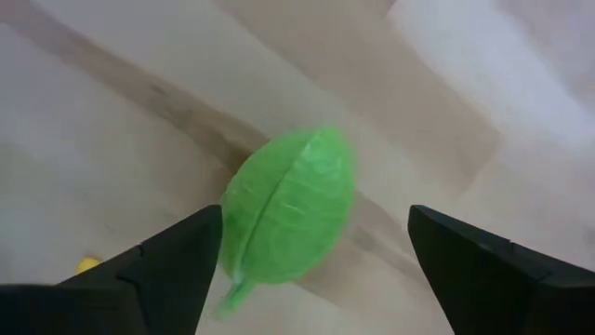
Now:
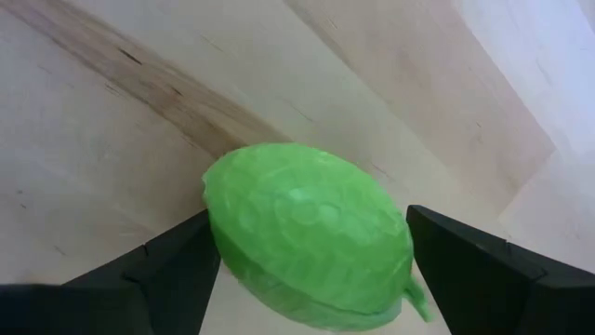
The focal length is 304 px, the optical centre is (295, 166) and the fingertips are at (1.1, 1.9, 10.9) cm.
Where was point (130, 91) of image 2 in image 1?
[159, 114]
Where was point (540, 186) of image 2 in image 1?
[494, 171]
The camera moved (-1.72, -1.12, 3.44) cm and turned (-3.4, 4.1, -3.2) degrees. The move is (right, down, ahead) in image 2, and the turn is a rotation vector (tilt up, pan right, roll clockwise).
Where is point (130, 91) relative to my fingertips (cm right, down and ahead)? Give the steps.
Match in image 1: (159, 114)
Lens distortion: small
With the camera's turn undone = (159, 114) rotated by (3.4, -4.1, 3.2) degrees = (134, 84)
Shift in y = 84 − 91 = -7 px, too small to triangulate
Estimated depth ≈ 9.3 cm
Right of the camera = (x − centre x) × depth ÷ focal length = (130 − 295) × 9.3 ÷ 304 = -5.0 cm
Down from the camera = (y − centre y) × depth ÷ focal length = (91 − 166) × 9.3 ÷ 304 = -2.3 cm
Offset = (right, down, depth) − fingertips = (-5.0, -2.3, 9.3) − (1.1, 1.9, 10.9) = (-6.1, -4.2, -1.6) cm
Is that point where the fingertips would close? no
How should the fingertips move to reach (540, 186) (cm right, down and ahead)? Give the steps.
Match in image 1: (494, 171)
Lens distortion: small
With the camera's turn undone = (494, 171) rotated by (3.4, -4.1, 3.2) degrees = (464, 163)
Shift in x = 464 − 540 = -76 px
Pixels from centre = 464 − 295 = 169 px
Depth = (focal length × move right − pixels from centre × move ahead) ÷ shift = (304 × (-1.72) − 169 × 3.44) ÷ (-76) = (-522.88 − 581.36) ÷ (-76) = -1104.24 ÷ (-76) = 14.5 cm
Right of the camera ≈ 11.9 cm
Down from the camera ≈ 1.0 cm
Offset = (right, down, depth) − fingertips = (11.9, 1.0, 14.5) − (1.1, 1.9, 10.9) = (10.8, -0.9, 3.6) cm
Is that point where the fingertips would close? no
